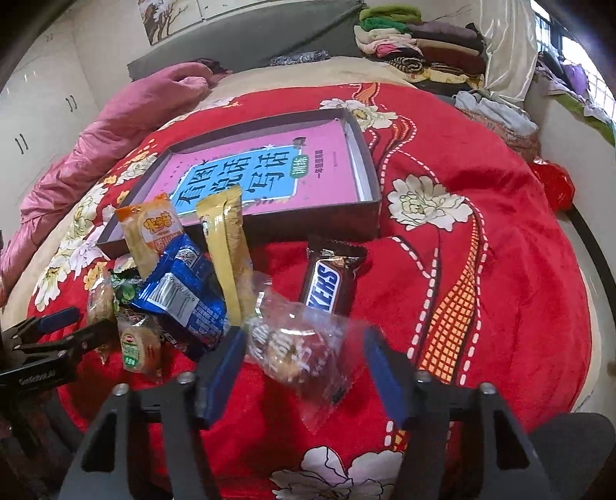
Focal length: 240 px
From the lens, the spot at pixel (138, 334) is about 13.3 centimetres away.
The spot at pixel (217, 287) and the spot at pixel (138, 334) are 7.2 centimetres apart.
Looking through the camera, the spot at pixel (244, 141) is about 31.3 centimetres away.
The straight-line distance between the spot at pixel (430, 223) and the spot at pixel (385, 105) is 33.3 centimetres.
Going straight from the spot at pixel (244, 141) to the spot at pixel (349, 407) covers 35.6 centimetres.
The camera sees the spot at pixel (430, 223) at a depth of 16.7 centimetres.
